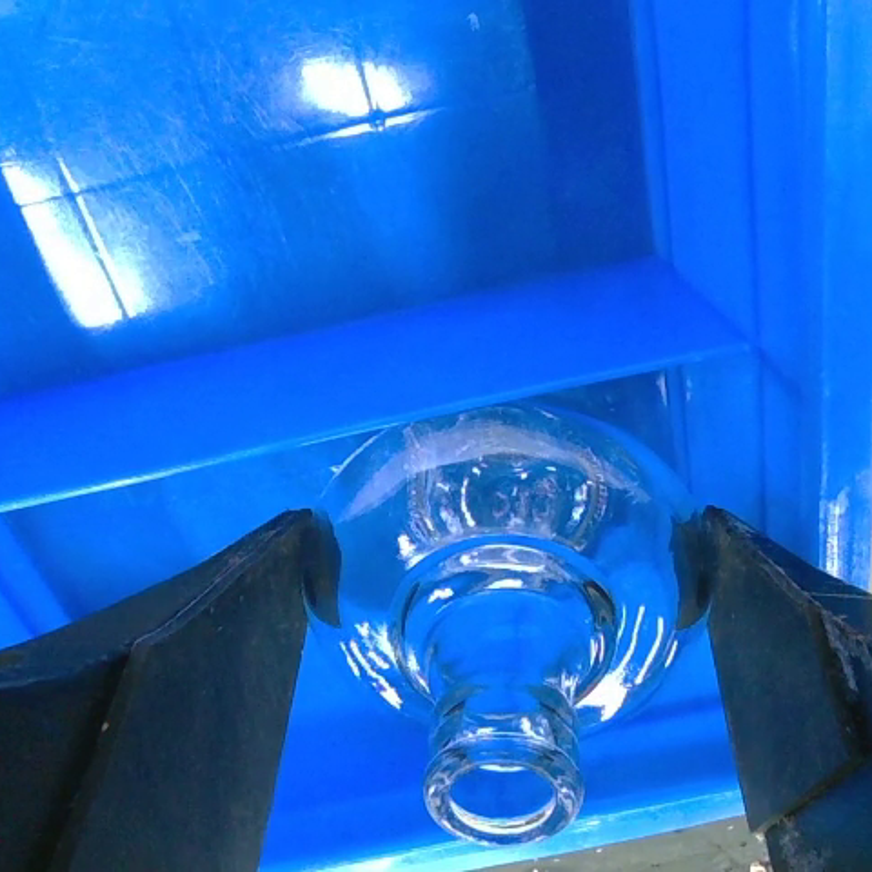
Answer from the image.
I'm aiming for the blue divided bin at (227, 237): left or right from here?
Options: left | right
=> left
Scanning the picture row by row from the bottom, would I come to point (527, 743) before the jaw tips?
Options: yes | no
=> yes
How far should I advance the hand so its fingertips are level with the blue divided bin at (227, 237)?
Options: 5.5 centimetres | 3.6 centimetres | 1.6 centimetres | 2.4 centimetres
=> 5.5 centimetres
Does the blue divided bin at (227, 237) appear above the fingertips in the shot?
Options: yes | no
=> yes
